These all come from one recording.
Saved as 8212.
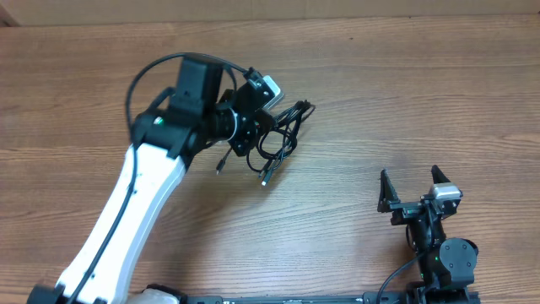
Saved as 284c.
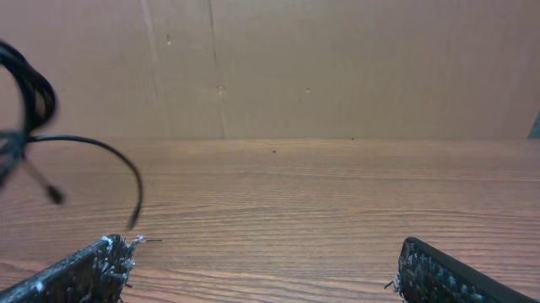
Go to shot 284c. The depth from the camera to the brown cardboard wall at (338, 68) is 57 centimetres.
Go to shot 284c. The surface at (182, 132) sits 66 centimetres from the camera.
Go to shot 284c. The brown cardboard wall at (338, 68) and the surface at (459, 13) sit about 23 centimetres from each other.
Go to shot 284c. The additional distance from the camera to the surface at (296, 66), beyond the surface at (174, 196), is 13 centimetres.
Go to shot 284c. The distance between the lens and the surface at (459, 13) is 50 centimetres.
